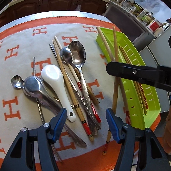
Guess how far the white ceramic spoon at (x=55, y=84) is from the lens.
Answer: approx. 5.1 inches
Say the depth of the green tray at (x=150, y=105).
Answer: approx. 7.7 inches
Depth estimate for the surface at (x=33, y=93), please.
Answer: approx. 4.3 inches
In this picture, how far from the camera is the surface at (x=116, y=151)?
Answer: approx. 5.2 inches
